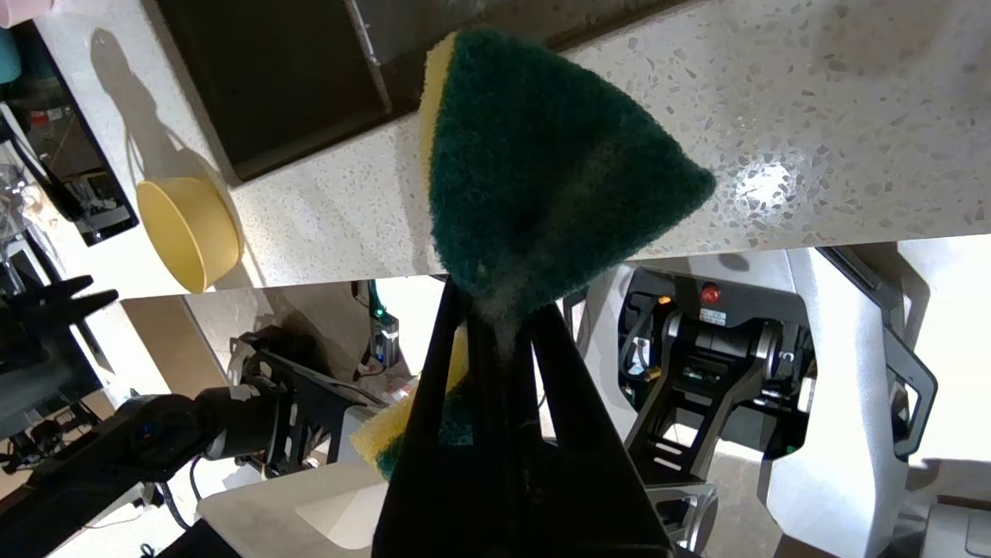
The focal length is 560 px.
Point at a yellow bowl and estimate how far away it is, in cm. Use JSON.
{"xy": [184, 213], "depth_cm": 50.2}
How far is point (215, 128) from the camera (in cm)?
51.5
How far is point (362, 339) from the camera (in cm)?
213.3
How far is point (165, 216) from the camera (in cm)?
56.6
